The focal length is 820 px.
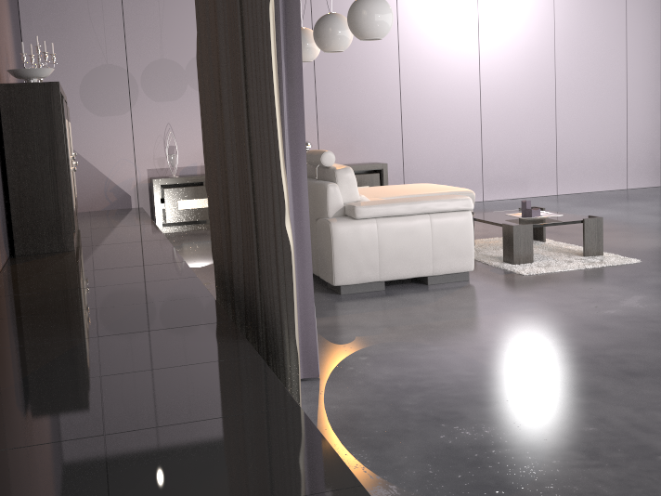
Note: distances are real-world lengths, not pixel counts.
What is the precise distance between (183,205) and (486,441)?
615cm

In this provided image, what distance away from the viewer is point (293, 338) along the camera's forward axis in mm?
2847

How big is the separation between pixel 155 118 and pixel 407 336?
543 cm

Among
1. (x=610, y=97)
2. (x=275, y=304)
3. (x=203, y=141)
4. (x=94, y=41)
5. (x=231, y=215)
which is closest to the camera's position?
(x=275, y=304)

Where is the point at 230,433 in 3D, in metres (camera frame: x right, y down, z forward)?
(-0.24, 0.45, 2.01)

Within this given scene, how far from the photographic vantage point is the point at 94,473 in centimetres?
182

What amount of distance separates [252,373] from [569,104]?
8.37 metres

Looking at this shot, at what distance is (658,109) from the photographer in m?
10.3

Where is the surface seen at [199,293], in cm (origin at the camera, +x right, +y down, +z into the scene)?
(-59, 20, 373)

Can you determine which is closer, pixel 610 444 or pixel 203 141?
pixel 610 444

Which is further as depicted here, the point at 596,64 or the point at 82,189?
the point at 596,64

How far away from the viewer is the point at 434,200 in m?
5.03

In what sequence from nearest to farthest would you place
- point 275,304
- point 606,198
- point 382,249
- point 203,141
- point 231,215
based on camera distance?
1. point 275,304
2. point 231,215
3. point 203,141
4. point 382,249
5. point 606,198

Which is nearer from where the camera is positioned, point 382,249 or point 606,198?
point 382,249

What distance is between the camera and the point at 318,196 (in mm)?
5083

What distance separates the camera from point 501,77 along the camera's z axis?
9.65 m

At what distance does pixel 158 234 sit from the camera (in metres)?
5.89

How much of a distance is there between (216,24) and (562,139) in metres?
7.08

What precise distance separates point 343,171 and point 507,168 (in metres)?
5.16

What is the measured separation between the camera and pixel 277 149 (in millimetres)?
2755

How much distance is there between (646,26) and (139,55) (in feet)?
20.2

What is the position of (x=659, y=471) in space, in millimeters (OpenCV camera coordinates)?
(940, 637, 2366)

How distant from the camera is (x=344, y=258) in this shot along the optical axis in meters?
4.90
